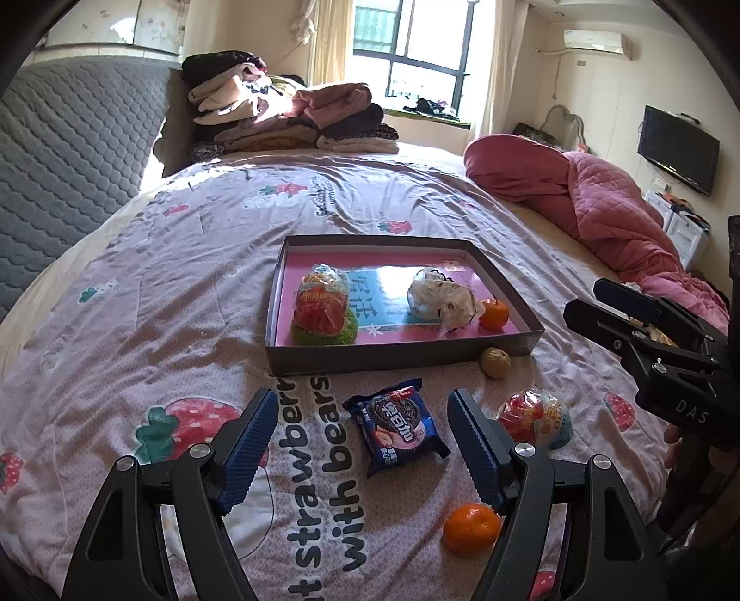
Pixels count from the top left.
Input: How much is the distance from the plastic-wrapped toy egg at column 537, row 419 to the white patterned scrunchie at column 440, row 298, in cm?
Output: 15.3
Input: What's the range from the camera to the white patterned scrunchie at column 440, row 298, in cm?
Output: 28.7
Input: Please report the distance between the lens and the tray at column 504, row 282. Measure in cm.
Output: 36.5
